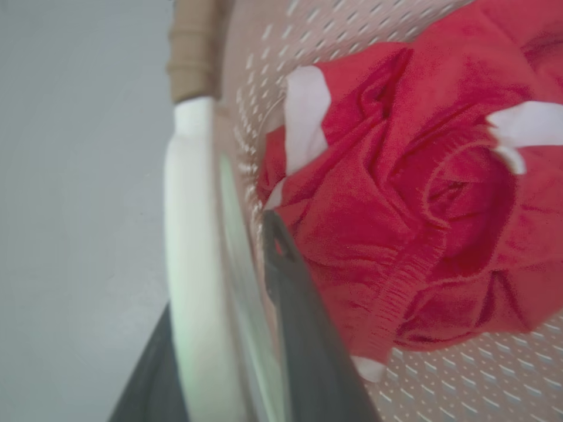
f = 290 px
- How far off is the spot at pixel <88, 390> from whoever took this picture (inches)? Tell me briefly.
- From where the picture was taken, the spot at pixel <88, 390> is about 12.3 inches away.
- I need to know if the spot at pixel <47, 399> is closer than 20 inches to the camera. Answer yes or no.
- yes
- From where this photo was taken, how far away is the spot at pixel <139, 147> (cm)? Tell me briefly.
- The distance between the lens and the spot at pixel <139, 147> is 29.2 centimeters.
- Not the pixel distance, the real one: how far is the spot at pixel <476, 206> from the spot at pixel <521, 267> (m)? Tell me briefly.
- Between the spot at pixel <476, 206> and the spot at pixel <521, 267>, the distance is 0.052 meters.
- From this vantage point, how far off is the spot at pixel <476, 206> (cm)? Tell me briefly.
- The camera is separated from the spot at pixel <476, 206> by 21.8 centimeters.
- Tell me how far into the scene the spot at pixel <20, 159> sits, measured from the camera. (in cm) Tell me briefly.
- The depth of the spot at pixel <20, 159> is 30.2 centimeters.
